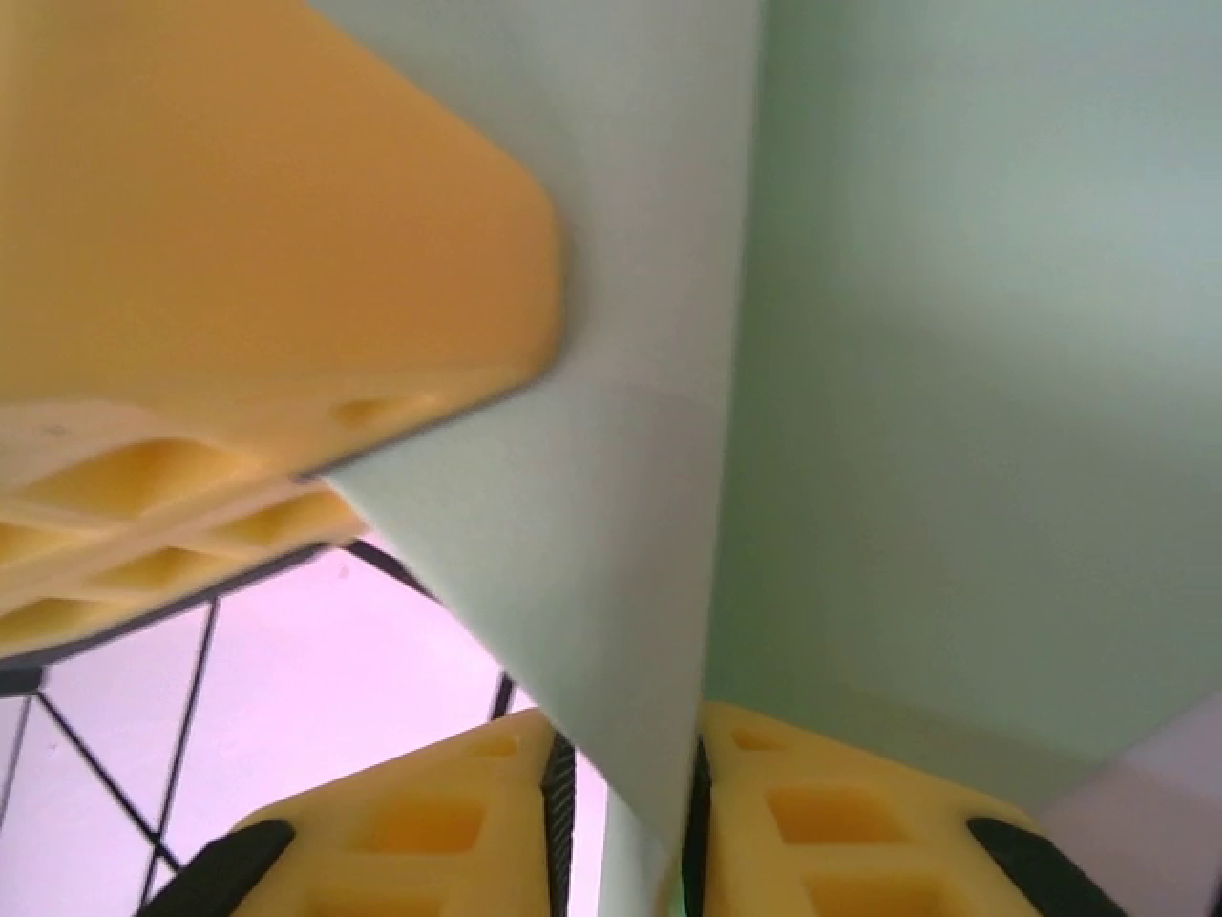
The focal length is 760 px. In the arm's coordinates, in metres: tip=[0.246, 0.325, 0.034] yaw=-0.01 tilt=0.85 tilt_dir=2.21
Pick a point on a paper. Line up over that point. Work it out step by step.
Paper: at (554, 514)
Spot straight below the gripper: (718, 719)
Error right in the image ≈ 0.020 m (measured in the arm's xy plane; from this camera angle, the point appears left of the landing spot)
Error up in the image ≈ 0.024 m
Image right, in the arm's axes = (cos(yaw), sin(yaw)) = (cos(-0.01), sin(-0.01)) = (1.000, -0.010)
Image up, in the arm's axes = (-sin(yaw), cos(yaw)) = (0.010, 1.000)
Move = error right · image right + error up · image up = 0.020 · (1.000, -0.010) + 0.024 · (0.010, 1.000) = (0.020, 0.024) m
Target = tip + move = (0.246, 0.325) + (0.020, 0.024) = (0.266, 0.349) m
Distance to move = √(0.020² + 0.024²) = 0.031 m
Lined up before the move (within 0.02 m)? 0.031 ≥ 0.02, so no
